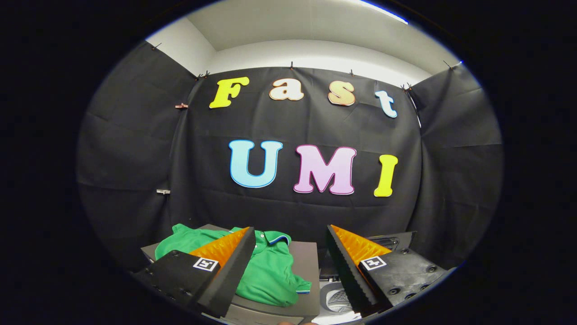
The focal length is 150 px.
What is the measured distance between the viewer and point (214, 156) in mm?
903

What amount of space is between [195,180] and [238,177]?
374mm

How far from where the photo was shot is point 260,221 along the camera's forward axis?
872 millimetres

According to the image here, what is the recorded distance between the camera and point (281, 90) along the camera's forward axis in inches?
36.28

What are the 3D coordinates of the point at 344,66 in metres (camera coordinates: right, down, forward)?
(0.468, -1.030, 0.949)

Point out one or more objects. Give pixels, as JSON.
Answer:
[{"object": "green polo shirt", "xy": [266, 271]}]

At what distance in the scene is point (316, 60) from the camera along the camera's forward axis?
953 mm

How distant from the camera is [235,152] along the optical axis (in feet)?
2.953

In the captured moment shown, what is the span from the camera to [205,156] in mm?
905

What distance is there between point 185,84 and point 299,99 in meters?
1.087

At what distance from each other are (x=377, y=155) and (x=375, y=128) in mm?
226

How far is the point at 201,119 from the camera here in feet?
3.026

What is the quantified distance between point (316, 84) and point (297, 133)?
1.620ft

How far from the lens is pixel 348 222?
85.5 centimetres

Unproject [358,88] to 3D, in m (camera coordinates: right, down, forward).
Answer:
(0.527, -0.708, 0.923)
